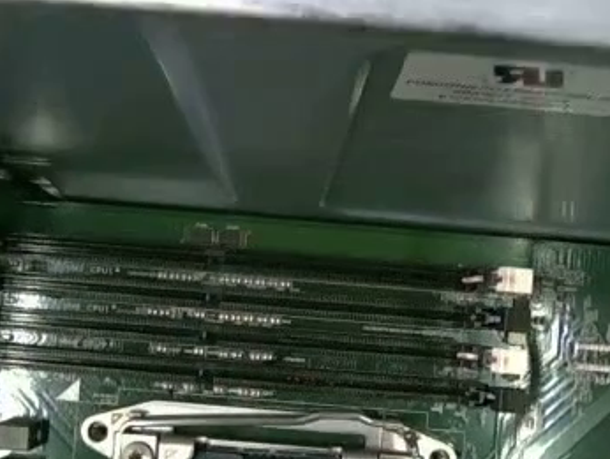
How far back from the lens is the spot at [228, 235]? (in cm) 19.6 cm.
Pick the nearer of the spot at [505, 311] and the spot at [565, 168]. The spot at [565, 168].
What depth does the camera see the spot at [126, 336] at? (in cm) 19.1 cm.
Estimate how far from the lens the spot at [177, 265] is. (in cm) 19.4 cm.
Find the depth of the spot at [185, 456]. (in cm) 18.2 cm.
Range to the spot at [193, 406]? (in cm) 18.9 cm.
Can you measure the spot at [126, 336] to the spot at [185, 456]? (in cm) 3.7 cm.
